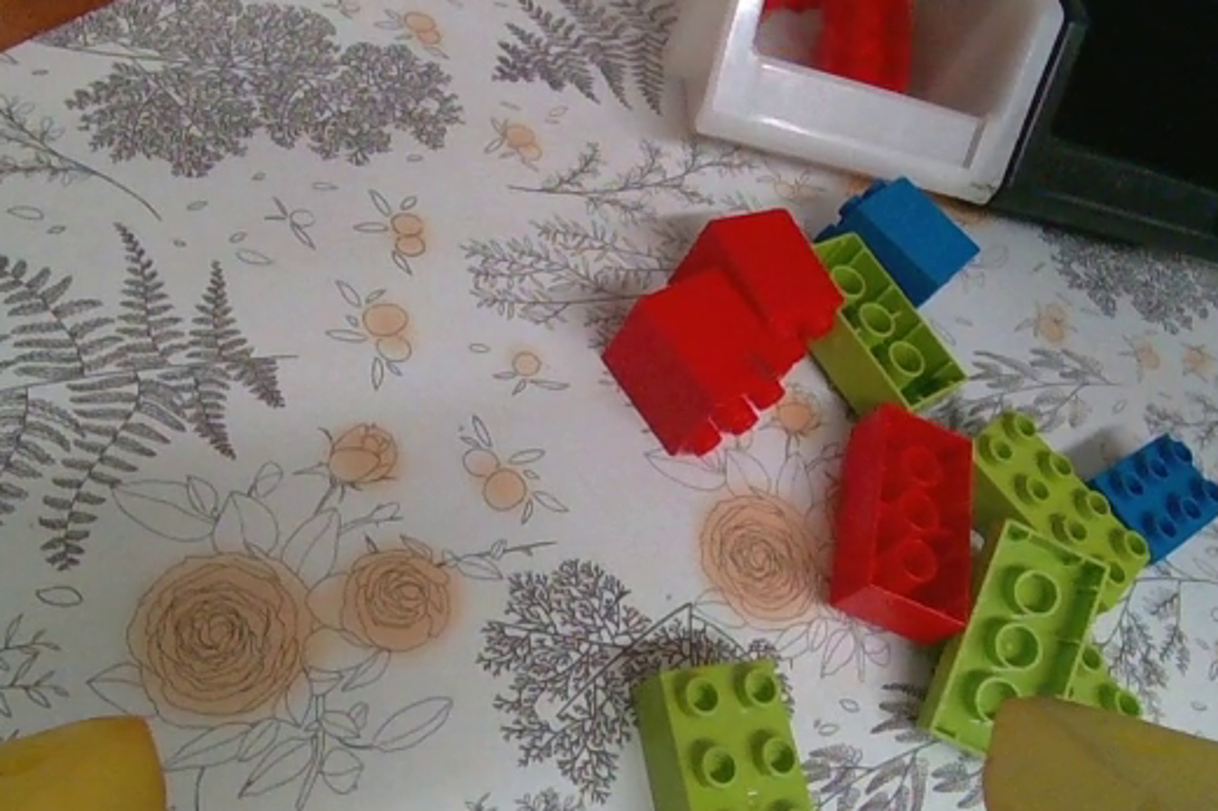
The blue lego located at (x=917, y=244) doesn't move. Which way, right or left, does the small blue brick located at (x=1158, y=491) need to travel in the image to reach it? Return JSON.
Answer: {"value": "left"}
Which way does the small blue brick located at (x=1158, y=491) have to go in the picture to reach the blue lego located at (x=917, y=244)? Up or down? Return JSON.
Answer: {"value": "up"}
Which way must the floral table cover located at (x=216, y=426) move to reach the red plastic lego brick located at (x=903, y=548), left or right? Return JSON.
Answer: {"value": "right"}
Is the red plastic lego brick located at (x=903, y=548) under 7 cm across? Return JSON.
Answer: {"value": true}
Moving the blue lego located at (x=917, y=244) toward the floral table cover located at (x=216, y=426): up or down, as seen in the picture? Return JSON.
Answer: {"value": "down"}
